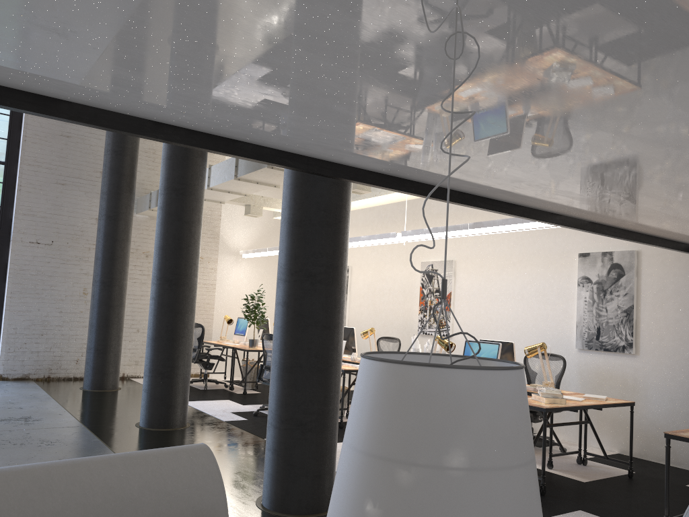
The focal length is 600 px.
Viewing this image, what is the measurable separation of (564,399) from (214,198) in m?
5.71

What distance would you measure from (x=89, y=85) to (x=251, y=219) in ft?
32.6

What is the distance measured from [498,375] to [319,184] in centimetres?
337

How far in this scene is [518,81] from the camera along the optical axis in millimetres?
2152

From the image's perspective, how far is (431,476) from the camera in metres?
1.01

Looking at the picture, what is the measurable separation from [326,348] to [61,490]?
228cm

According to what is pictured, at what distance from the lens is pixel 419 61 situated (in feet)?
6.66

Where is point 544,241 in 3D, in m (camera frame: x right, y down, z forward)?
(2.65, -0.35, 7.94)

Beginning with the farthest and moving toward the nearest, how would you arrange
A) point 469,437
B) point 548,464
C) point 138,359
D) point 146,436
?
1. point 138,359
2. point 146,436
3. point 548,464
4. point 469,437

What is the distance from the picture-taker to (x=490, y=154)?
311 cm

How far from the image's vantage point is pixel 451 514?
997 mm

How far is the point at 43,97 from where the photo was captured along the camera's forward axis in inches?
102

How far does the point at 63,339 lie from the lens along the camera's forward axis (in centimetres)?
1025

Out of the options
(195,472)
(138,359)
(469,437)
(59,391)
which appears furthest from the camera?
(138,359)

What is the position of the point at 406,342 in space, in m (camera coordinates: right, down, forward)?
(1.04, 1.25, 10.00)

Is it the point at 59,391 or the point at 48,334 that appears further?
the point at 48,334

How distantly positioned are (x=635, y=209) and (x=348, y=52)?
10.3ft

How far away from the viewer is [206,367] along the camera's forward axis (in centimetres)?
1020

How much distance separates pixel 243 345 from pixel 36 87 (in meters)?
8.19

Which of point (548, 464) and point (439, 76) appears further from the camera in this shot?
point (548, 464)

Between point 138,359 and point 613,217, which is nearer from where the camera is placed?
point 613,217

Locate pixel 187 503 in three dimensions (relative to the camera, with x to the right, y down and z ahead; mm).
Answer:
(-648, 974, 2461)

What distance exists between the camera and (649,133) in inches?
104
